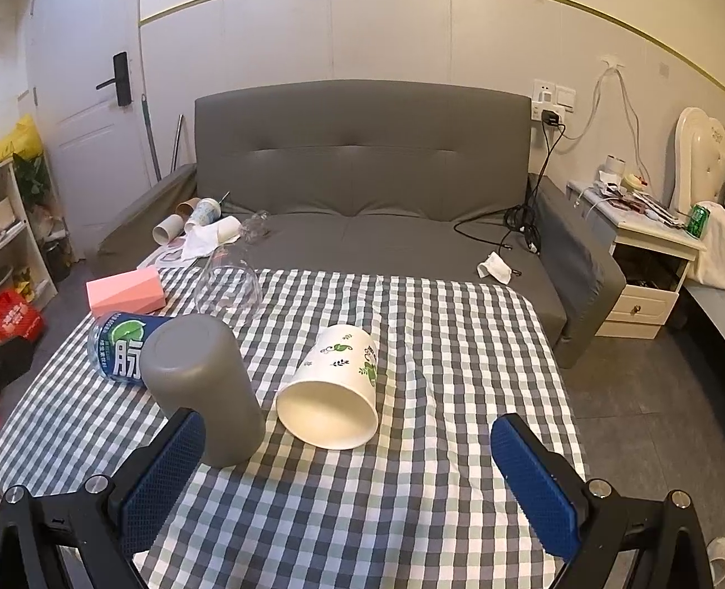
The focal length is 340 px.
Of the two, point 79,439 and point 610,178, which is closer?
point 79,439

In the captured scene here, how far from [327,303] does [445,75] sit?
991 millimetres

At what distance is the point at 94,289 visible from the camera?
31.3 centimetres

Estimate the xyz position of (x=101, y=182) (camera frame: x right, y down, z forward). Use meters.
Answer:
(-1.302, -0.592, 1.298)

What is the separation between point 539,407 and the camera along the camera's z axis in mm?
268

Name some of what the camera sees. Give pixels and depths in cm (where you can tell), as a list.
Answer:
- paper cup [333, 388]
- upside-down grey plastic cup [202, 385]: 17.8 cm
- counter [406, 524]: 19.0 cm

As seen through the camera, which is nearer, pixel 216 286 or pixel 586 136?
pixel 216 286

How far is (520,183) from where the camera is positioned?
3.281 feet

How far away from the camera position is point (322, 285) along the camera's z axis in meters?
0.418

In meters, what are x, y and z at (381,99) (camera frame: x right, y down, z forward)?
(0.063, -0.611, 0.952)

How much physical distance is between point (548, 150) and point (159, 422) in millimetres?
1285

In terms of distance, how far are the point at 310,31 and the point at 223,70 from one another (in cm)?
35.4

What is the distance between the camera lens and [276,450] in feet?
0.782

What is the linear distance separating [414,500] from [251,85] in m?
1.298

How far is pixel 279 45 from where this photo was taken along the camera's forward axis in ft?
3.087

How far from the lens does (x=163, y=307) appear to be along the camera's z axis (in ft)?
1.257

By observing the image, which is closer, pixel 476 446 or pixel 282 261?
pixel 476 446

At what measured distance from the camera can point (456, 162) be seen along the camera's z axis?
1.002 meters
